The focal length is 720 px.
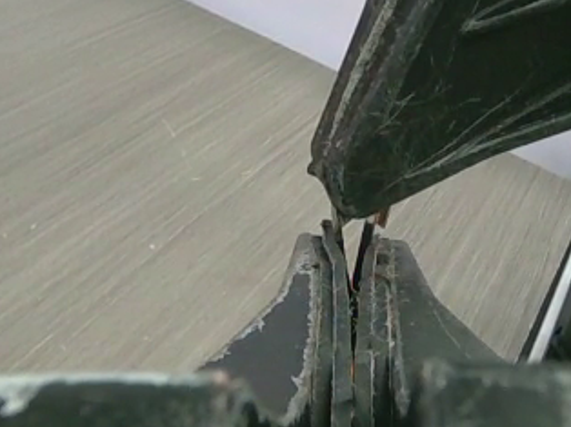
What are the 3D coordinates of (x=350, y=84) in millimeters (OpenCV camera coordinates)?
(11, -22, 120)

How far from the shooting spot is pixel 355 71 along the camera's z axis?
11.9cm

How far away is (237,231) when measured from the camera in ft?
1.998

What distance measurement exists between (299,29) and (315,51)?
3.4cm

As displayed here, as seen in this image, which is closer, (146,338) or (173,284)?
(146,338)

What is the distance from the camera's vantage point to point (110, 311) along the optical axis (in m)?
0.527

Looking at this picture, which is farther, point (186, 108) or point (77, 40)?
point (77, 40)

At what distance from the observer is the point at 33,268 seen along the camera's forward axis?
1.790 ft

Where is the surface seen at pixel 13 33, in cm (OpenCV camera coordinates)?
(-28.7, -19.3, 78.8)

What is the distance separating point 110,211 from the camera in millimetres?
603

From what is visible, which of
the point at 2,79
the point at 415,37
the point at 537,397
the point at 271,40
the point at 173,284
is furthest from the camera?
the point at 271,40

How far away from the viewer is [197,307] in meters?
0.541

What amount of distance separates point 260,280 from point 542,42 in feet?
1.533

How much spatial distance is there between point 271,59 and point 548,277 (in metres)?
0.413

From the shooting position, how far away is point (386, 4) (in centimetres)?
11.5

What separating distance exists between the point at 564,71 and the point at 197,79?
27.07 inches

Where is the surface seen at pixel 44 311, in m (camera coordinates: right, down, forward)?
(-0.163, 0.066, 0.517)

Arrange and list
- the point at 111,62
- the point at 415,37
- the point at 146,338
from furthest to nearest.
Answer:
the point at 111,62 > the point at 146,338 > the point at 415,37

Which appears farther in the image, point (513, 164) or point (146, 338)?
point (513, 164)

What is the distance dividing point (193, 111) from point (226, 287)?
24.2cm

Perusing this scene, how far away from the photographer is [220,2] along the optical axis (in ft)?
3.050

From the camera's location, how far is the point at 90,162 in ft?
2.124

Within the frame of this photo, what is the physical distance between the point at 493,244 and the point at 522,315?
0.283ft
